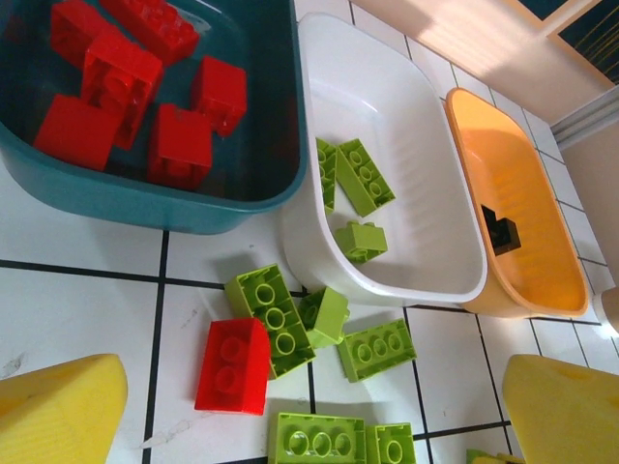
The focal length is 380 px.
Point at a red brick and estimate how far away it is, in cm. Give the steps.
Location: (232, 367)
Edges: (229, 412), (240, 318)
Size in pixels = √((240 − 229)² + (412 − 318)²) = 95 px
Real size ≈ 4.7 cm
Distance from the camera = focal length × real size / size in pixels = 380 × 4.7 / 95 = 18.8 cm
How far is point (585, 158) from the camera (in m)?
0.74
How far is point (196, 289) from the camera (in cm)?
23.4
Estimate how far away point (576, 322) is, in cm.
48.5
